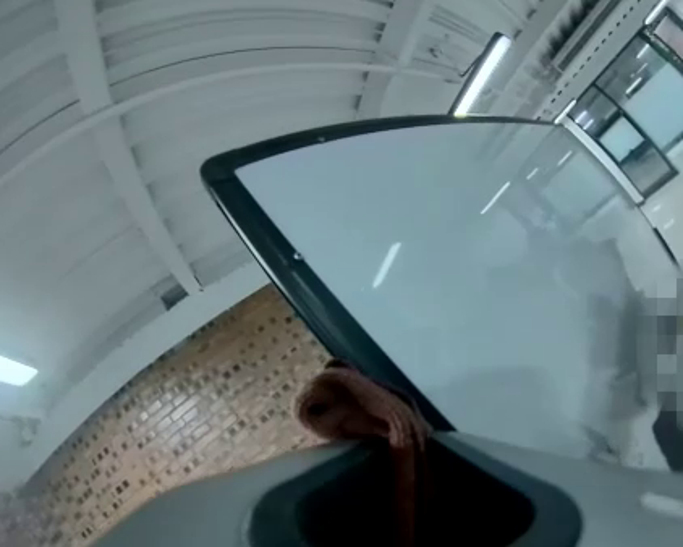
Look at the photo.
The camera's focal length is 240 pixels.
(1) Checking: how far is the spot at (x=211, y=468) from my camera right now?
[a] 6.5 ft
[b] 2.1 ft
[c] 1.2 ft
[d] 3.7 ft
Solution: [d] 3.7 ft
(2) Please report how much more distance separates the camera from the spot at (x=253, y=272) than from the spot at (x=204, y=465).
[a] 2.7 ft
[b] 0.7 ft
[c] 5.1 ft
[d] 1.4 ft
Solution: [a] 2.7 ft
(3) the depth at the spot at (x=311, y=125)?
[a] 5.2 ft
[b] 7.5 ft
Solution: [a] 5.2 ft
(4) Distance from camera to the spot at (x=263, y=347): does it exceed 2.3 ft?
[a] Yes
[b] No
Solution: [a] Yes
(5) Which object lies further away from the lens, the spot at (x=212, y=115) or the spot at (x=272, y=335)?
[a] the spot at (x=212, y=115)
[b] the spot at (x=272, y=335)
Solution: [b] the spot at (x=272, y=335)
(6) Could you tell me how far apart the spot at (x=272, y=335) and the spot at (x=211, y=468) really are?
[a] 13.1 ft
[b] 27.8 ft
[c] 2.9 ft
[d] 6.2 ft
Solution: [c] 2.9 ft
